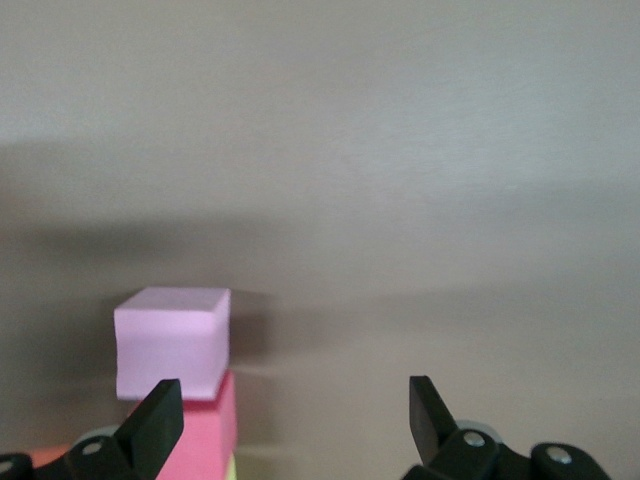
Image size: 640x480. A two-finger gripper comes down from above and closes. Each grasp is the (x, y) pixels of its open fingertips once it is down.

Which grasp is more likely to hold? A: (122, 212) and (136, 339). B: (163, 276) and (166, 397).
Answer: B

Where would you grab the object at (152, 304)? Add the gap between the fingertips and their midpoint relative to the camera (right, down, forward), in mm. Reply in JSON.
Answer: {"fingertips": [[158, 391], [190, 284]], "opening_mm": 84, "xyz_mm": [-105, 69, 274]}

